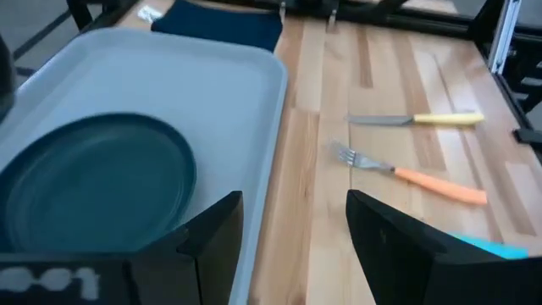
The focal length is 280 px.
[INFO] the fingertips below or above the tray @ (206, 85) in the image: below
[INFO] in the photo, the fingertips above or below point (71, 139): below
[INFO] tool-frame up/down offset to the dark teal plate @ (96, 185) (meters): down: 0.08
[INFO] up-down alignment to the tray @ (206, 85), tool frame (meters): up: 0.01
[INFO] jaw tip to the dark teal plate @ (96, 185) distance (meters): 0.28
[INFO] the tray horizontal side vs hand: left
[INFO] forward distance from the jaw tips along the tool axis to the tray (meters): 0.35
